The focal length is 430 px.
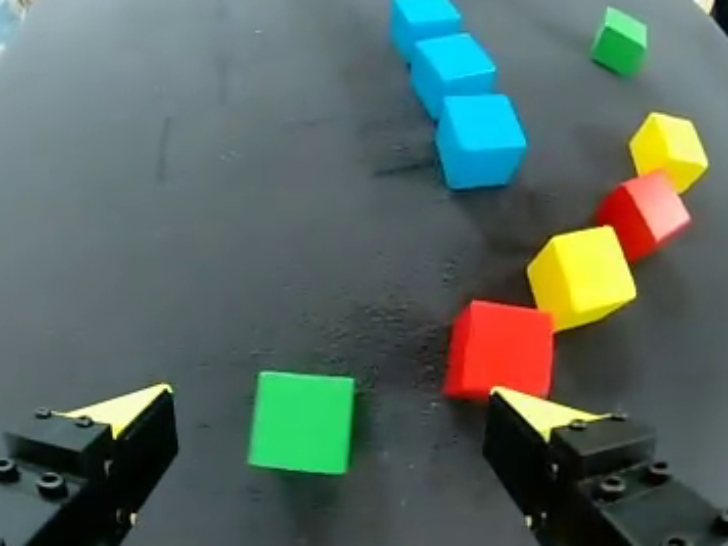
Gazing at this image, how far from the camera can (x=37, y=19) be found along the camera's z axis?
0.258 meters

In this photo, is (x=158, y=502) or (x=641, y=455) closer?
(x=641, y=455)

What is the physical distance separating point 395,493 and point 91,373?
133 mm

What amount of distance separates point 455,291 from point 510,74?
0.452 ft

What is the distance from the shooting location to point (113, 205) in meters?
0.185

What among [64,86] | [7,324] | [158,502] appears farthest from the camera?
[64,86]

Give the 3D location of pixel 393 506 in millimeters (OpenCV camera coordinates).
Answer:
(12, 86, 141)

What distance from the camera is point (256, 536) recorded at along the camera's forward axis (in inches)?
5.32

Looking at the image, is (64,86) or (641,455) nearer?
(641,455)

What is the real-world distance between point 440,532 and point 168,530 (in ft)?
0.337

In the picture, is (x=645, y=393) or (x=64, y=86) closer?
(x=645, y=393)

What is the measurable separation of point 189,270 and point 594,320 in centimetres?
17.3

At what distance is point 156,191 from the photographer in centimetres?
18.8

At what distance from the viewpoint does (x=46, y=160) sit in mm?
195

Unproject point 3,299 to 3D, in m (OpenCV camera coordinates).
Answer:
(-0.184, 0.019, 0.164)

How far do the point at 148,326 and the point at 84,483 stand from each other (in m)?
0.114

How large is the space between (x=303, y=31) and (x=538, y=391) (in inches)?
9.09

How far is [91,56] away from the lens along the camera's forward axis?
0.230 metres

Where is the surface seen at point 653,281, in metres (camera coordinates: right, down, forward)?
(0.140, 0.007, 0.174)

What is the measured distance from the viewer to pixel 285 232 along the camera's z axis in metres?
0.181

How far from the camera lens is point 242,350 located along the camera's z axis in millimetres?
162

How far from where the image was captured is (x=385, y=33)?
230 mm

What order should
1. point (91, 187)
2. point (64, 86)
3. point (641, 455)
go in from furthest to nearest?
point (64, 86)
point (91, 187)
point (641, 455)
